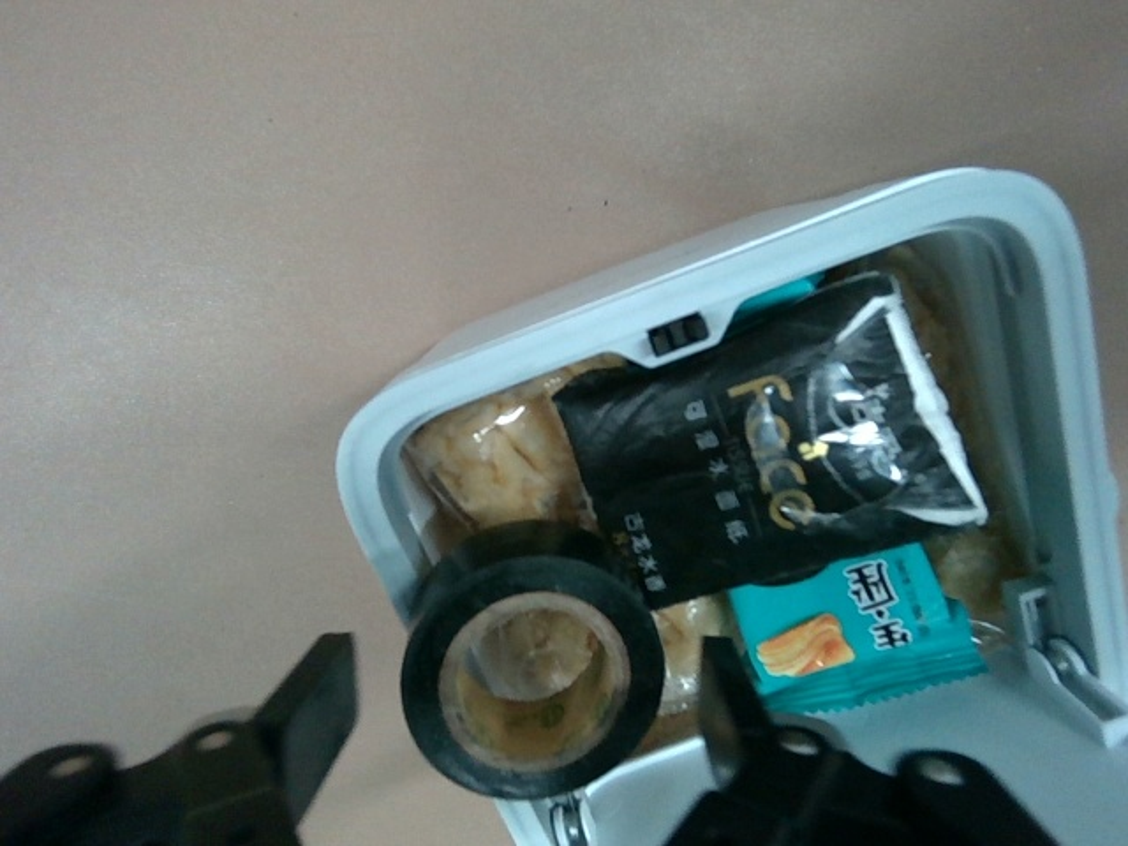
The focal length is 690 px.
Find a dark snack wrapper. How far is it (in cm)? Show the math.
Position in the image: (776, 459)
Endpoints: (598, 516), (940, 392)
Size in pixels = √((940 − 598)² + (516 − 392)²) = 364 px
Real size ≈ 7.2 cm
Depth = focal length × real size / size in pixels = 690 × 7.2 / 364 = 13.6 cm
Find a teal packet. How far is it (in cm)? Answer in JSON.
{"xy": [855, 637], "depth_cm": 16.4}
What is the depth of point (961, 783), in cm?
9.7
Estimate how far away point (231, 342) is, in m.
0.240
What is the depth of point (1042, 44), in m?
0.225
